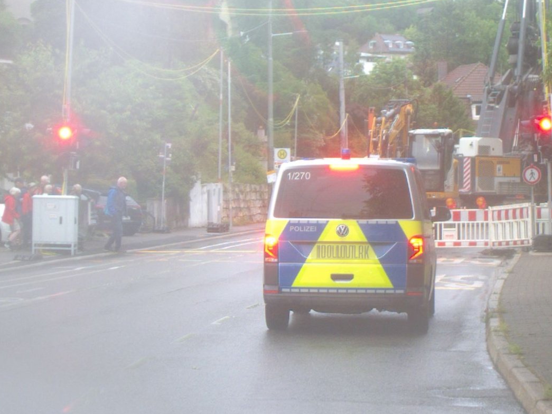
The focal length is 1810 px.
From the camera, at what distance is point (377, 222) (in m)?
19.6

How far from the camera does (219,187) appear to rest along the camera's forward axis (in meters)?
66.6

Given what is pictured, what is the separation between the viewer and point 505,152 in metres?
70.2

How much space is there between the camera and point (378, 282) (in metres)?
19.6

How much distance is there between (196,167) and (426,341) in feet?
141

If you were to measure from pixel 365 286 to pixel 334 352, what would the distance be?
2.06 metres

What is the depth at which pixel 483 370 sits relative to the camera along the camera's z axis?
1610 centimetres

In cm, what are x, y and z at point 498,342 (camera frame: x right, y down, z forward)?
(239, 144, 1947)

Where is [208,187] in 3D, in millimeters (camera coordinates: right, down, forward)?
(-2405, -703, 64478)

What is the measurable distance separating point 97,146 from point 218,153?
31932 mm

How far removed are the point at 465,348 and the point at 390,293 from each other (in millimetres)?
1388

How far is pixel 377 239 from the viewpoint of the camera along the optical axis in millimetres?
19627

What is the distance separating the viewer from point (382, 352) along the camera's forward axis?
17.7m

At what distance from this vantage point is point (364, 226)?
19632mm

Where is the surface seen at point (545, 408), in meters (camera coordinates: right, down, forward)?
(1.86, 1.39, 12.59)

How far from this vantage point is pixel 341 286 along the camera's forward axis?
19649 millimetres
